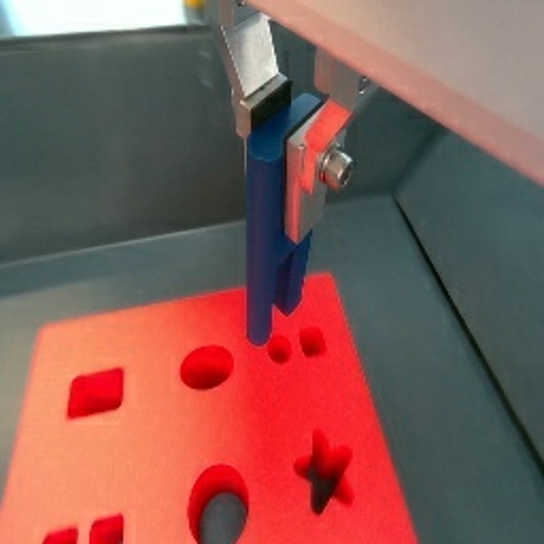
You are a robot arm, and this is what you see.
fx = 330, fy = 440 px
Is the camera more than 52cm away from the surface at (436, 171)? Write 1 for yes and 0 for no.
0
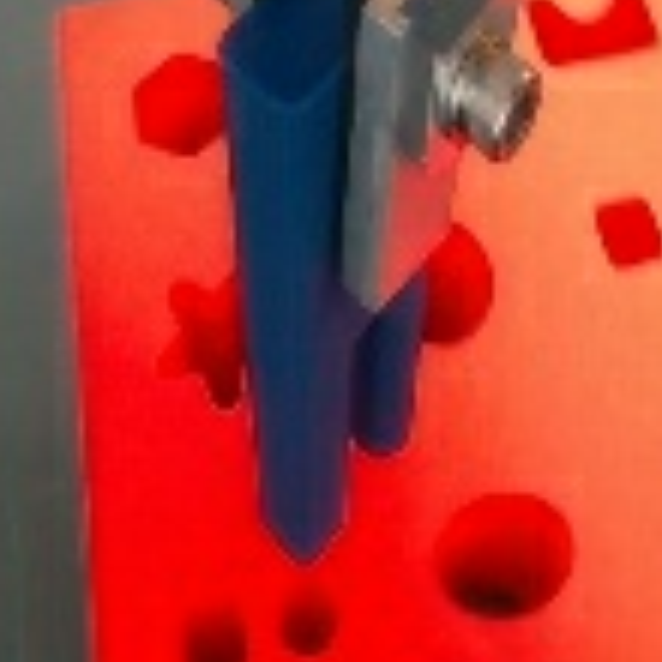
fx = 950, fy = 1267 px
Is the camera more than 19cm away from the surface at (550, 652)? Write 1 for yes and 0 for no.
1
